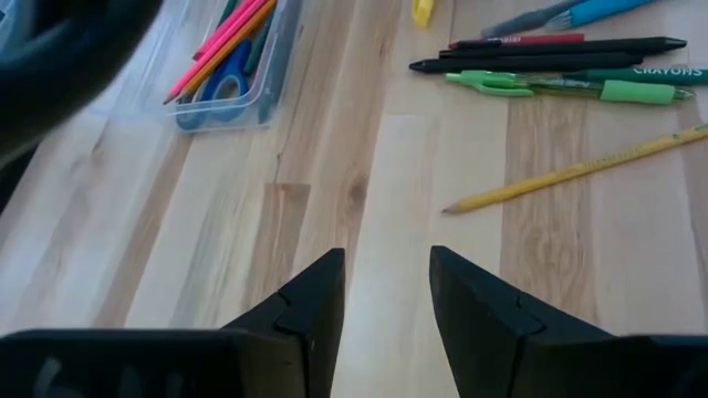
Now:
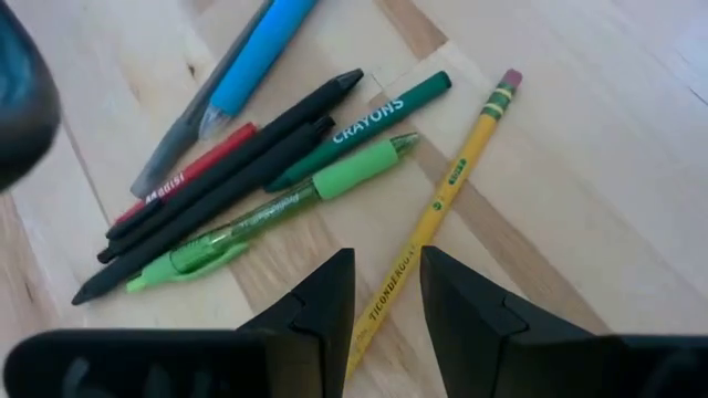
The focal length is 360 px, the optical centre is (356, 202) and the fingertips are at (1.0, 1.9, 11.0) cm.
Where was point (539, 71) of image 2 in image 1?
out of view
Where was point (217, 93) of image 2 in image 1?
[577, 7]
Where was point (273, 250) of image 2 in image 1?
[543, 106]
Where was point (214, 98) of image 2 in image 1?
[573, 9]
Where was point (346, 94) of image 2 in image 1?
[662, 52]
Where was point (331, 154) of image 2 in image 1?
[627, 77]
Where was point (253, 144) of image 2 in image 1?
[577, 46]
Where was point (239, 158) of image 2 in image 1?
[562, 48]
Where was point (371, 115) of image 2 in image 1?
[672, 69]
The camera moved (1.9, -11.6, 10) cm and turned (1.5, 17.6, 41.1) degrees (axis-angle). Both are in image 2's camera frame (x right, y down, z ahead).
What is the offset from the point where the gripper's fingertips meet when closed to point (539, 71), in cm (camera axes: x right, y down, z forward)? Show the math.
Same point in image 1: out of view, so can't triangulate
Depth by eye ~ 14.0 cm
Right of the camera = (x - centre x) * depth / focal length = (539 - 356) * 14.0 / 360 = 7.1 cm
Down from the camera = (y - centre y) * depth / focal length = (71 - 202) * 14.0 / 360 = -5.1 cm
Offset = (right, down, depth) - fingertips = (7.1, -5.1, 14.0) - (1.0, 1.9, 11.0) = (6.1, -7.0, 3.0) cm
Between the fingers? no
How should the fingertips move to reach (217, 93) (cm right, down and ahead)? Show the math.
Same point in image 1: (577, 7)
Lens distortion: small
Without the rotation = (577, 7) rotated by (-1.5, -17.6, -41.1) degrees = (295, -22)
Shift in y = -22 - 93 = -115 px
Pixels from centre = -22 - 202 = -224 px
Depth = (focal length * move down - pixels from centre * move ahead) / shift = (360 * (-11.6) - (-224) * 10) / (-115) = (-4176 - (-2240)) / (-115) = -1936 / (-115) = 16.8 cm
Right of the camera = (x - centre x) * depth / focal length = (217 - 356) * 16.8 / 360 = -6.5 cm
Down from the camera = (y - centre y) * depth / focal length = (93 - 202) * 16.8 / 360 = -5.1 cm
Offset = (right, down, depth) - fingertips = (-6.5, -5.1, 16.8) - (1.0, 1.9, 11.0) = (-7.5, -7.0, 5.8) cm
Between the fingers? no
